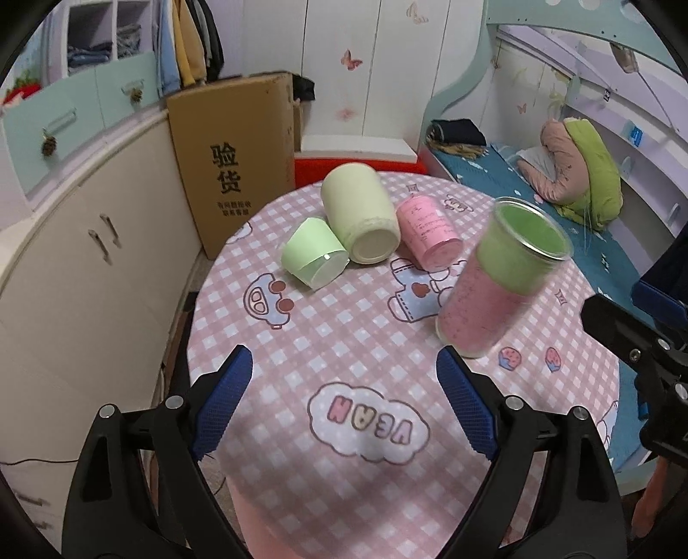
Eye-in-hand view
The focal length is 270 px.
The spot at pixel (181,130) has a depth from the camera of 73.4 cm.
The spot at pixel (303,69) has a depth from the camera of 114.7 cm.
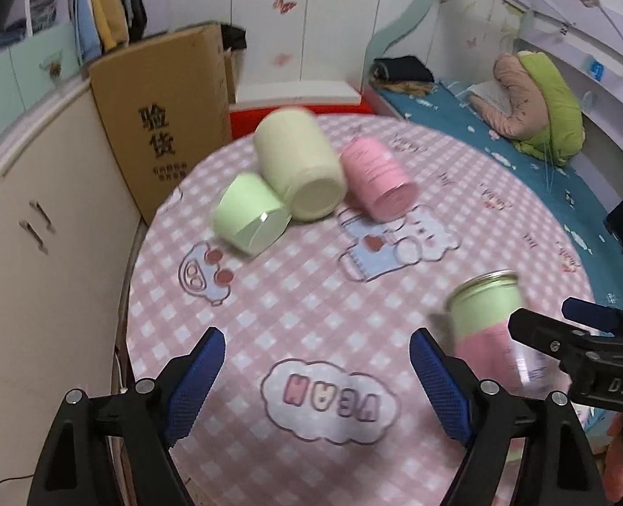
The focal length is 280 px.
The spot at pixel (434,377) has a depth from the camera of 8.6 cm.
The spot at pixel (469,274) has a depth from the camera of 24.1 cm.
